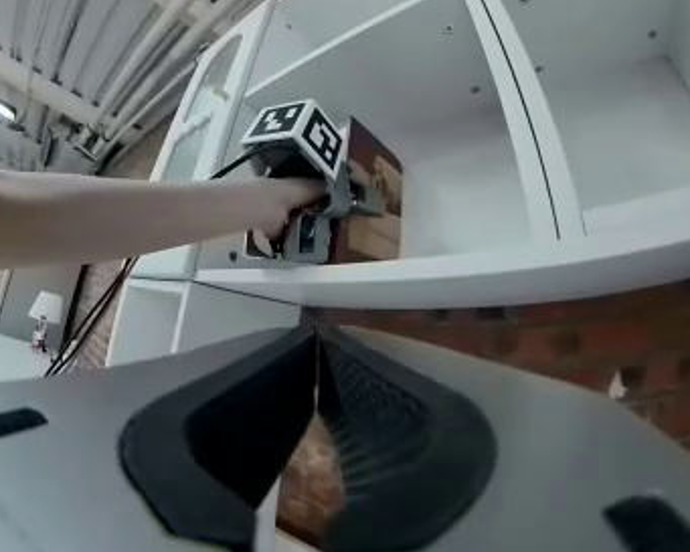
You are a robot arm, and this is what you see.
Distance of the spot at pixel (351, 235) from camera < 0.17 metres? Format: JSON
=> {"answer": false}
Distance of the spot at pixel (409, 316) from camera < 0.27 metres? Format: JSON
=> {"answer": false}
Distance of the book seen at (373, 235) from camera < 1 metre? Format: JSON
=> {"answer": true}
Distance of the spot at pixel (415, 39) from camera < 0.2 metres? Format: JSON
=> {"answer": false}
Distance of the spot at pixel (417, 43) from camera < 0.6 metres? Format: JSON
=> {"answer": true}
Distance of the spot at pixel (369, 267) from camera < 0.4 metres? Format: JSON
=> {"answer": true}
